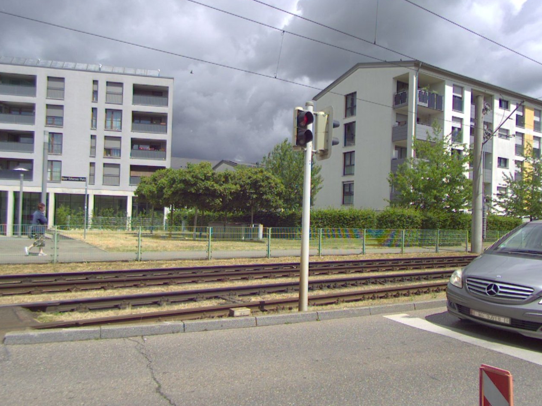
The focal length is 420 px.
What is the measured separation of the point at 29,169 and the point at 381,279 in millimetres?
41063

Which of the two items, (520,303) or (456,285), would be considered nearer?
(520,303)

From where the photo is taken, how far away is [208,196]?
863 inches

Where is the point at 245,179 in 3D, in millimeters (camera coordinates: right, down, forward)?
(-1447, -1264, 23569)

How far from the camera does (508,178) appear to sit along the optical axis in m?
40.5

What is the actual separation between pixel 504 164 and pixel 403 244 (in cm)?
2551

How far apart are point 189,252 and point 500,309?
36.3 feet

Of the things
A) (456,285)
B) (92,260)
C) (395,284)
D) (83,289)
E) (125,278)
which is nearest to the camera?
(456,285)

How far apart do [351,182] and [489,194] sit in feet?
43.6

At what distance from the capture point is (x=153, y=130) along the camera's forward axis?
44.5 metres

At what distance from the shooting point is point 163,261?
13314mm

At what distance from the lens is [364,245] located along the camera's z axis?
22.4 m

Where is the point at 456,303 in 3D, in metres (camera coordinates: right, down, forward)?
(2.52, 1.33, 6.04)

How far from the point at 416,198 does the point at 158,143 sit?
29359 mm

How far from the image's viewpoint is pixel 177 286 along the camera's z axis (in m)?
9.57

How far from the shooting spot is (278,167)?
1172 inches

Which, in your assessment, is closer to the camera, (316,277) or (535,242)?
(535,242)

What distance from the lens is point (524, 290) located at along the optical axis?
18.0 ft

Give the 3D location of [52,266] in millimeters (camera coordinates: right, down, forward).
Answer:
(-6147, 1708, 11359)

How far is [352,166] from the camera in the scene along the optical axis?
4099 cm

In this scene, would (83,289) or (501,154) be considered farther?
(501,154)

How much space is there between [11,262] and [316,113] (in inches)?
371

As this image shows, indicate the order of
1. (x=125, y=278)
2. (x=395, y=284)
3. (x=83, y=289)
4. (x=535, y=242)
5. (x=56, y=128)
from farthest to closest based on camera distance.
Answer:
(x=56, y=128) → (x=395, y=284) → (x=125, y=278) → (x=83, y=289) → (x=535, y=242)
